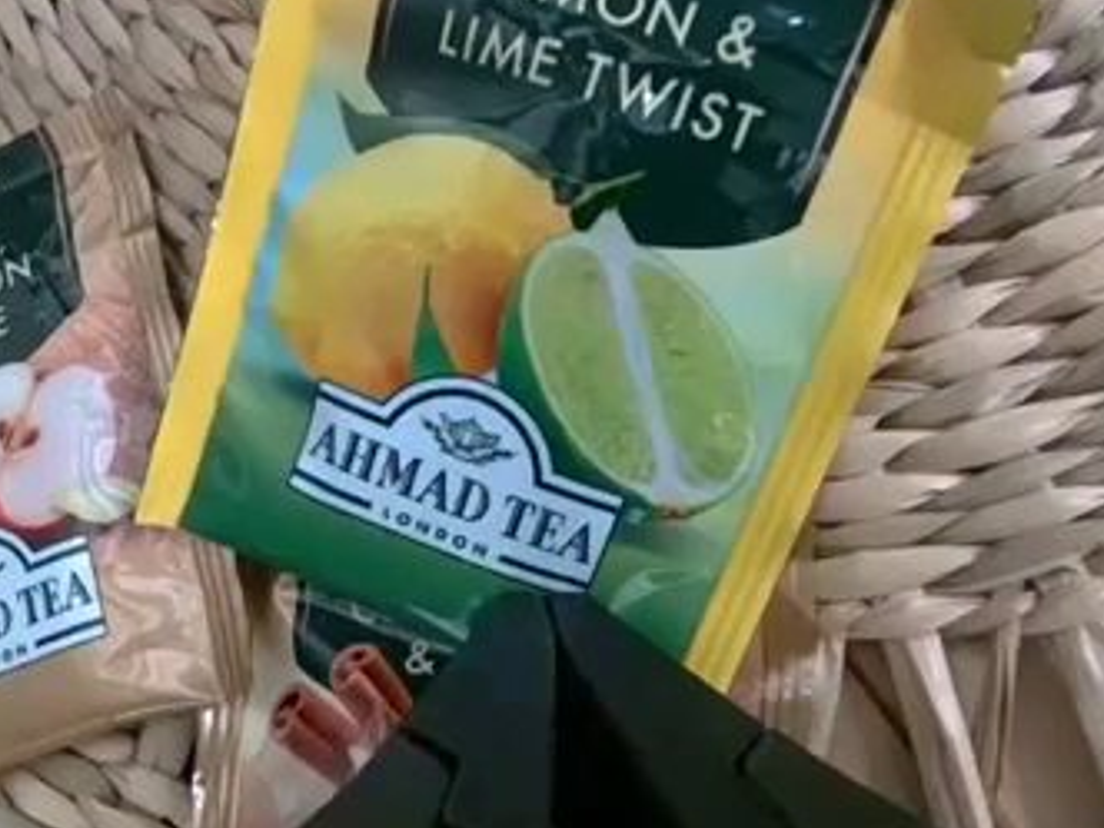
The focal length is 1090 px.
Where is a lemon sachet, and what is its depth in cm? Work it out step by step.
Location: (709, 633)
Edge pixels: (230, 162), (881, 352)
Span in pixels = √((881 - 230)² + (352 - 162)²) = 678 px
Physical span ≈ 6.1 cm
Distance from the camera = focal length × physical span / span in pixels = 1090 × 6.1 / 678 = 9.8 cm
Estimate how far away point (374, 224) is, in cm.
9.9
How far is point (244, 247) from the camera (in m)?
0.10
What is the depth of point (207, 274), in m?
0.10
